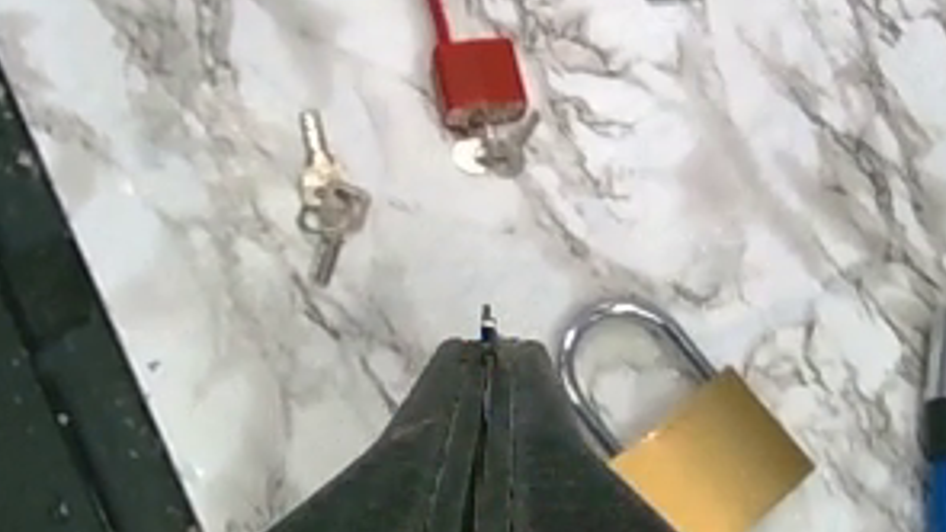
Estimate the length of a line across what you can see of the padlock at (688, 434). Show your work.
True size ≈ 9.8 cm
Endpoints: (576, 322), (764, 510)
Apparent size = √((764 - 576)² + (510 - 322)²) = 266 px
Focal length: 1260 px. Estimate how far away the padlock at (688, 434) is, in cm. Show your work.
Distance = focal length × true size / apparent size = 1260 × 9.8 / 266 = 46.4 cm
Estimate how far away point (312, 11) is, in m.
0.514
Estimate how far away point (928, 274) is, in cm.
52.6
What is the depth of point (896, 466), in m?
0.493
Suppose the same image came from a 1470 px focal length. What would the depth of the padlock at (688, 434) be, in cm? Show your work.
Distance = focal length × true size / apparent size = 1470 × 9.8 / 266 = 54.2 cm
